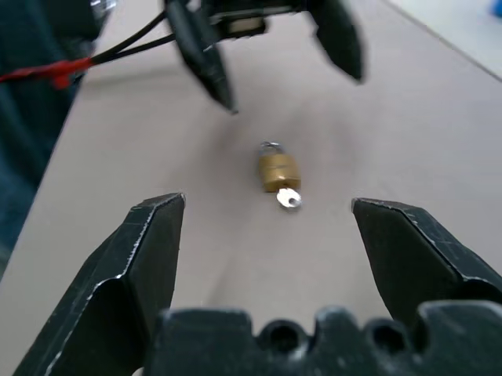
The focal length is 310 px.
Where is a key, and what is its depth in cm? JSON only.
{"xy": [288, 198], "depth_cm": 18.3}
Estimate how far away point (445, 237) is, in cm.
6.6
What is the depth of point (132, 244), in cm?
6.4
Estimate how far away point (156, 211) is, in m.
0.07
